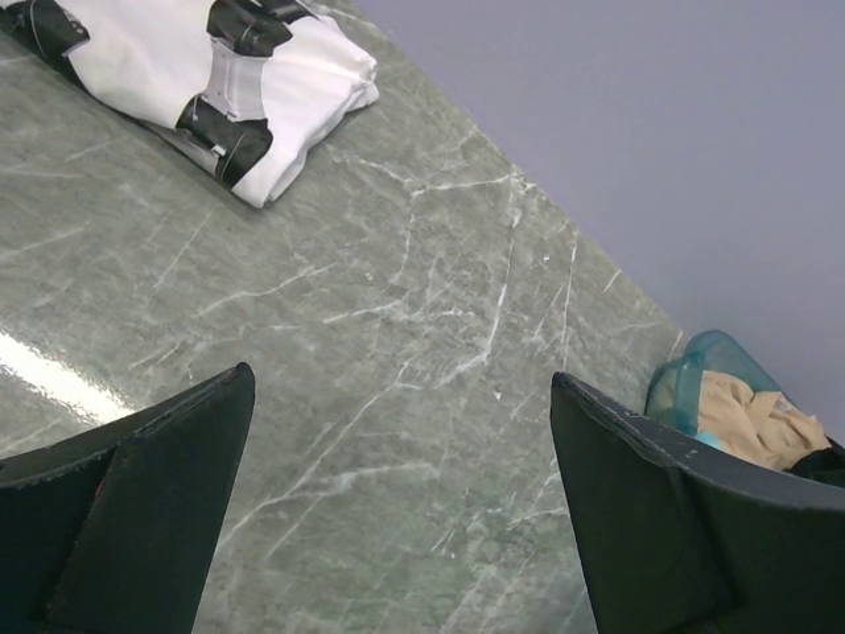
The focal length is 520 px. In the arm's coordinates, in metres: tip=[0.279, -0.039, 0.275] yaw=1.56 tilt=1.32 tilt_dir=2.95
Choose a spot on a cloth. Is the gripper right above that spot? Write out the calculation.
Cloth: at (244, 82)
Going straight down, the gripper lands at: (185, 460)
Gap right in the picture ≈ -0.016 m (as if seen from straight overhead; perspective puts the point's pixel right of the landing spot)
Gap up in the picture ≈ 0.288 m
Picture right, in the arm's axes = (cos(yaw), sin(yaw)) = (cos(1.56), sin(1.56)) = (0.011, 1.000)
Picture up, in the arm's axes = (-sin(yaw), cos(yaw)) = (-1.000, 0.011)
Move = gap right · picture right + gap up · picture up = -0.016 · (0.011, 1.000) + 0.288 · (-1.000, 0.011) = (-0.288, -0.013) m
Goal = tip + move = (0.279, -0.039) + (-0.288, -0.013) = (-0.009, -0.052) m
Length of the move = √((-0.288)² + (-0.013)²) = 0.288 m
Lined up (within 0.02 m)? 0.288 ≥ 0.02, so no
